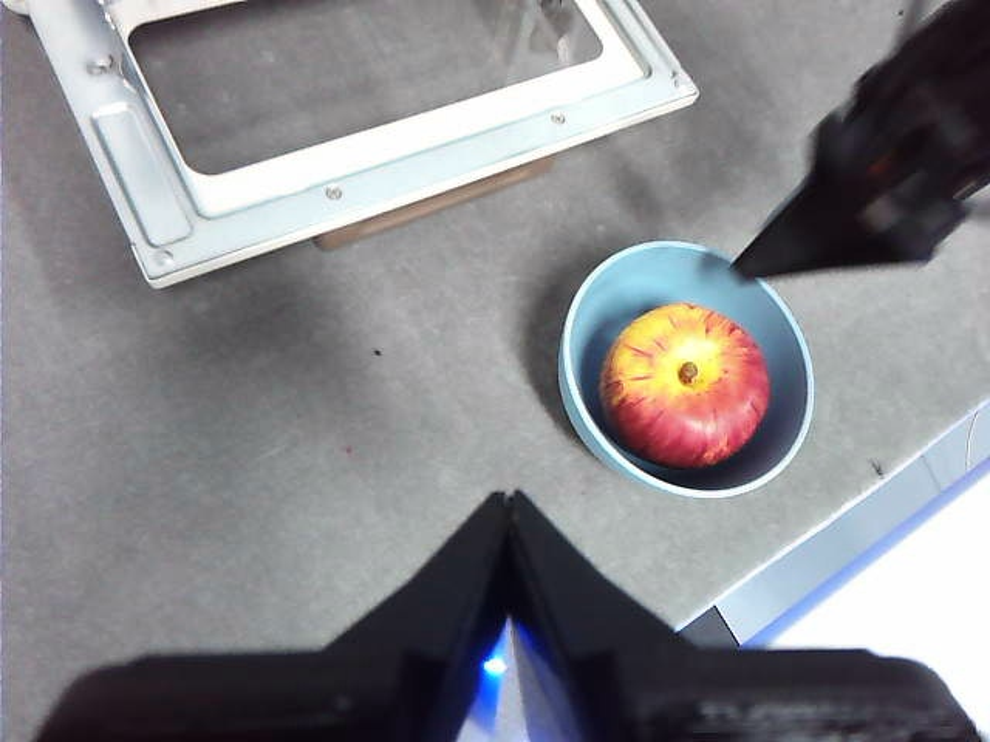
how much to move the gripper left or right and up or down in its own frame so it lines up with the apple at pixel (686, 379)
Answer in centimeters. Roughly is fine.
right by 8cm and down by 4cm

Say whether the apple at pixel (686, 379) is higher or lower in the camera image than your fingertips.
higher

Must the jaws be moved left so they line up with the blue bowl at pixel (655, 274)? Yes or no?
no

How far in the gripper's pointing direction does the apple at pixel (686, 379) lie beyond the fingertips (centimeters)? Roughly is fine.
18cm

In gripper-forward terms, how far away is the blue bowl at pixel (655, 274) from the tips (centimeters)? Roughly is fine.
23cm

